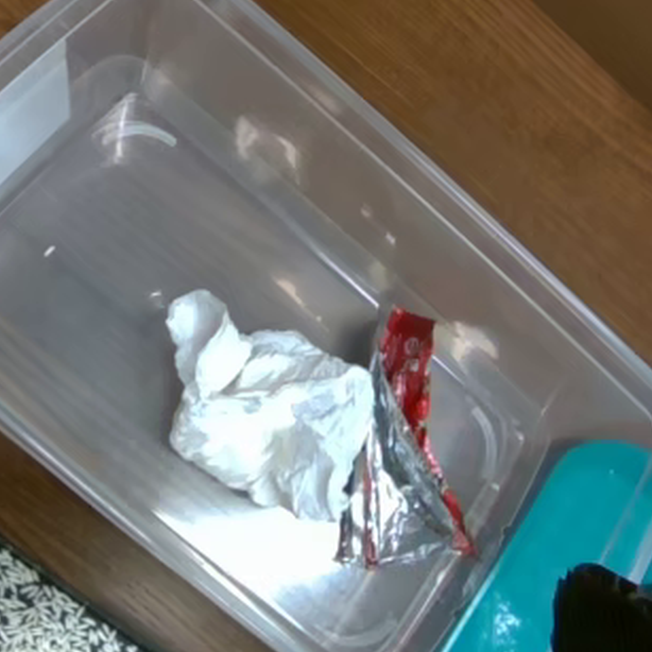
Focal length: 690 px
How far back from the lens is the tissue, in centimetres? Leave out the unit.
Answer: 31.6
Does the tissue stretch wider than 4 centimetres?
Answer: yes
